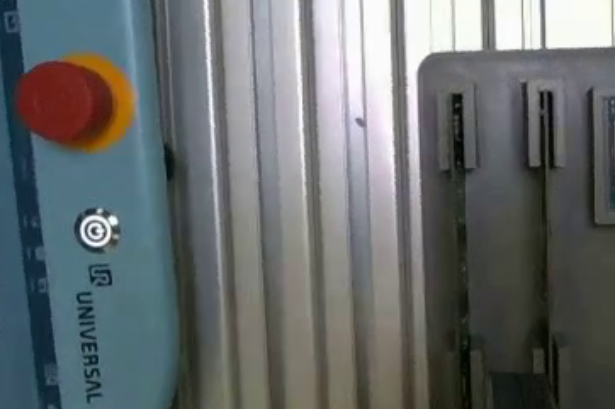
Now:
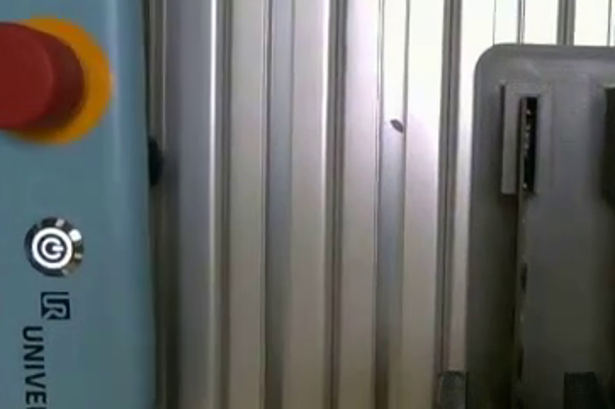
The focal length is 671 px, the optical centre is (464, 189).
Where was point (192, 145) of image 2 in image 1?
[197, 147]
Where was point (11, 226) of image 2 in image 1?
[62, 216]
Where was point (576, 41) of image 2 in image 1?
[497, 45]
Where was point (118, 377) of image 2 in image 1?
[151, 328]
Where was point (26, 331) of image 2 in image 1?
[79, 297]
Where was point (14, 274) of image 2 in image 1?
[67, 252]
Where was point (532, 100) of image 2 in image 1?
[458, 96]
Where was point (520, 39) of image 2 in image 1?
[453, 46]
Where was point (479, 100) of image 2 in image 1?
[422, 98]
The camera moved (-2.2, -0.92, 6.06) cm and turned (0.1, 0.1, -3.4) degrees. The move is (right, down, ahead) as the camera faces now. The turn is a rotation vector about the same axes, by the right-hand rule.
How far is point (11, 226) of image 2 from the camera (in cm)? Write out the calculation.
Match in image 1: (62, 216)
Lens distortion: too large to triangulate
Depth by eye ≈ 19.9 cm
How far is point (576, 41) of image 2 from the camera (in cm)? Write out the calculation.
Match in image 1: (497, 45)
Lens distortion: small
With the camera's turn undone = (497, 45) rotated by (-0.1, -0.1, 3.4) degrees = (504, 48)
Parallax in x = 504 - 576 = -72 px
Pixels from centre = 504 - 464 = 40 px
Depth = (focal length * move right - pixels from centre * move ahead) / parallax = (671 * (-2.2) - 40 * 6.06) / (-72) = (-1476.2 - 242.4) / (-72) = -1718.6 / (-72) = 23.9 cm
